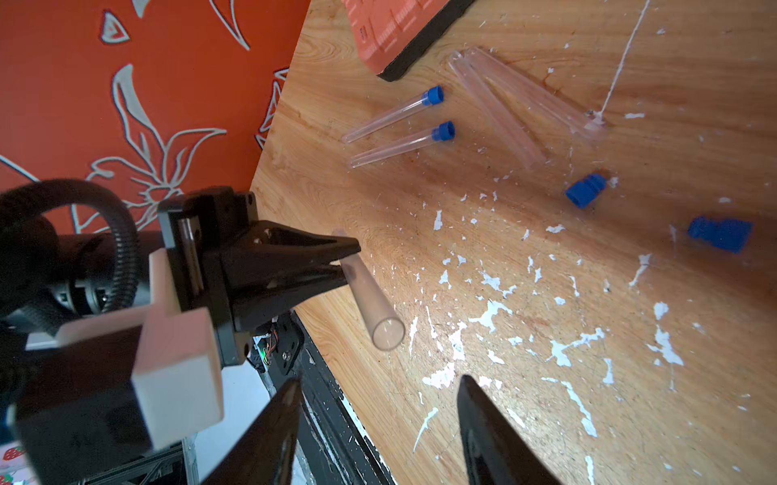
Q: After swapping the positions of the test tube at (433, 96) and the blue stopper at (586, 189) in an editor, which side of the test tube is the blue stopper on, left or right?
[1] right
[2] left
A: 2
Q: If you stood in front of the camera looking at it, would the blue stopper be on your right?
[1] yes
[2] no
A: 2
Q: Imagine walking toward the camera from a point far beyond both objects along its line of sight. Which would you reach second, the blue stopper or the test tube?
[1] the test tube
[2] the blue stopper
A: 2
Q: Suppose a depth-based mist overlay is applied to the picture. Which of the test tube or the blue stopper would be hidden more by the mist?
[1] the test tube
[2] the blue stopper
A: 1
